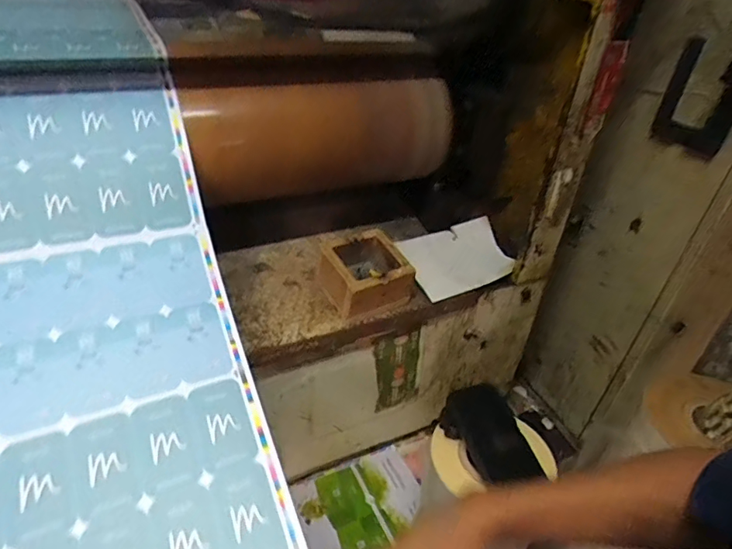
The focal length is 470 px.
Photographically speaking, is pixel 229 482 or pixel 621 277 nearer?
pixel 229 482

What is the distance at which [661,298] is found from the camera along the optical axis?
2.911ft

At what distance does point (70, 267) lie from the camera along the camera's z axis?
53.5cm

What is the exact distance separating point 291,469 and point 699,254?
82.7 centimetres

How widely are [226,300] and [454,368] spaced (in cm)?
54.2

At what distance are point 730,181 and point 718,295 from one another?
264mm

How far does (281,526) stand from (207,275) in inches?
11.70

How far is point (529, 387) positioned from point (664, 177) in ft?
2.161

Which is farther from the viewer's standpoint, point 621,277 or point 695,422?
point 621,277

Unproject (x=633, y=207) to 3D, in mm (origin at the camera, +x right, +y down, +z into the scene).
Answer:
(553, -138, 977)

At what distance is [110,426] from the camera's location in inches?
18.53

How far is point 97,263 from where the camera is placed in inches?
21.63

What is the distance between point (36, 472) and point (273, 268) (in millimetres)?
467

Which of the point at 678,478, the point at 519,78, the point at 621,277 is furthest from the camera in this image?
the point at 621,277

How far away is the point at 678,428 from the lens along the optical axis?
590 mm

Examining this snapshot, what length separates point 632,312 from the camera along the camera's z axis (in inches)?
41.65

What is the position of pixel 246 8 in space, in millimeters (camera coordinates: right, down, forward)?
(-160, -359, 637)

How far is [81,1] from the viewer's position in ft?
1.943

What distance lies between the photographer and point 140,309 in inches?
21.34

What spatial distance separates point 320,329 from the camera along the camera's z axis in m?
0.752

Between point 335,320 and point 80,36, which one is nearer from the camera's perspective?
point 80,36

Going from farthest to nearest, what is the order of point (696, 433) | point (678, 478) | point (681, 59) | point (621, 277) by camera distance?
point (621, 277), point (681, 59), point (696, 433), point (678, 478)

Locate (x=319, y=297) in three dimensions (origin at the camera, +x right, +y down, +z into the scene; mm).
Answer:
(-78, 39, 800)
